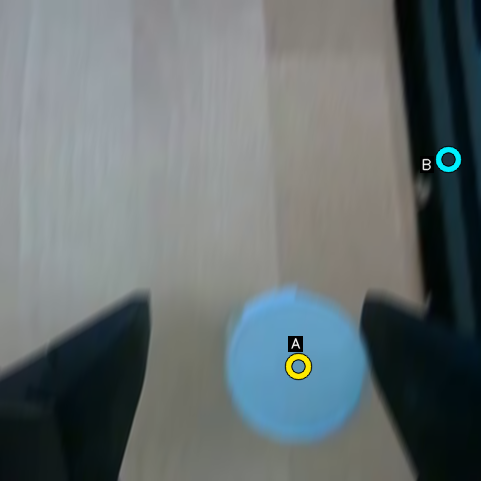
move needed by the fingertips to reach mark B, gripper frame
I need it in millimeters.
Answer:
right by 70 mm, up by 32 mm and forward by 53 mm
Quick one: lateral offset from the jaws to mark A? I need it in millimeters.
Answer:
right by 5 mm
